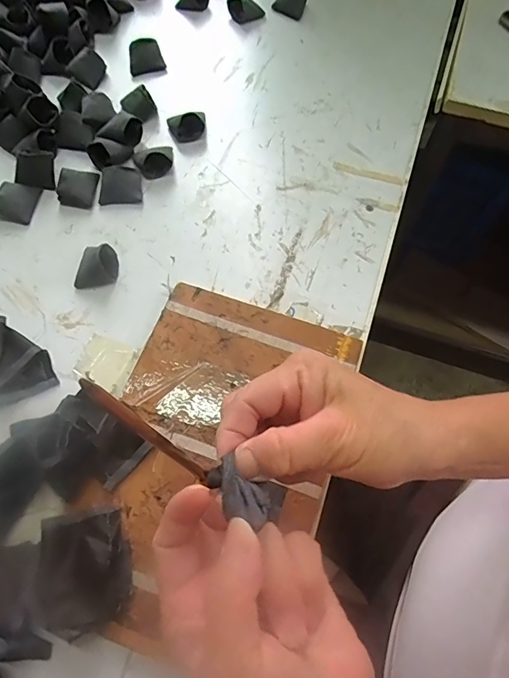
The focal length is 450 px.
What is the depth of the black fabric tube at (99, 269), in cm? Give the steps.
Edges: (100, 244), (100, 287)
True size ≈ 4.0 cm
Apparent size = 287 - 244 = 43 px
Depth = focal length · true size / apparent size = 450 · 4.0 / 43 = 41.9 cm
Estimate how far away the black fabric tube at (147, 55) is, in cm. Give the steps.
Edges: (146, 38), (146, 74)
True size ≈ 4.4 cm
Apparent size = 74 - 38 = 36 px
Depth = focal length · true size / apparent size = 450 · 4.4 / 36 = 55.0 cm
